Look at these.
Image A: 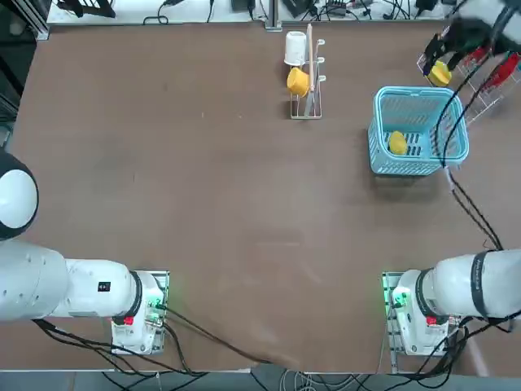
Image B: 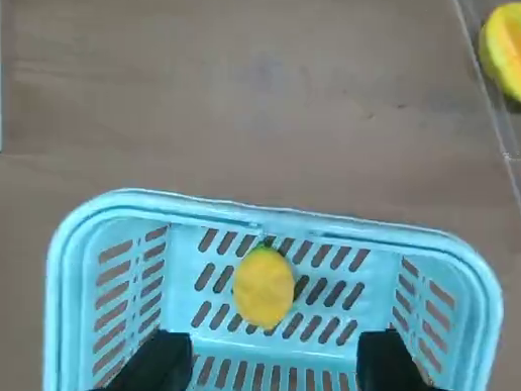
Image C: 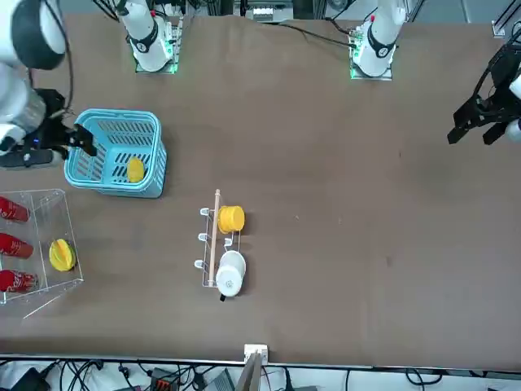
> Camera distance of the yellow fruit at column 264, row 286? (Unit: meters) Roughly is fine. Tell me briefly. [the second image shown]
0.40 m, roughly.
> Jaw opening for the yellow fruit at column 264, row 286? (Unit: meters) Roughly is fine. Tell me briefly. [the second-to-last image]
The yellow fruit at column 264, row 286: about 0.06 m.
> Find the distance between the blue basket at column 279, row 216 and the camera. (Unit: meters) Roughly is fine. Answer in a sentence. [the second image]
It's roughly 0.27 m from the lens.
